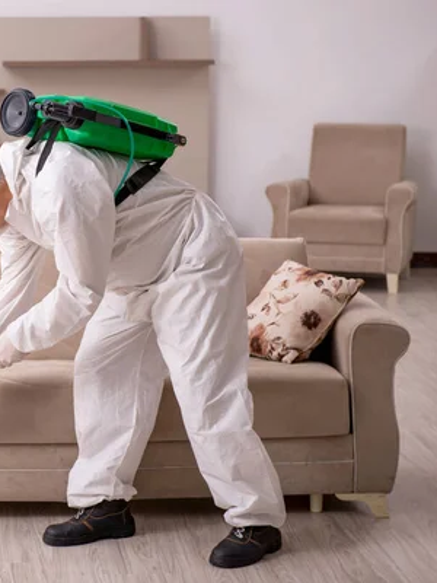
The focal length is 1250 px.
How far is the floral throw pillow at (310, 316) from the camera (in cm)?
354.9
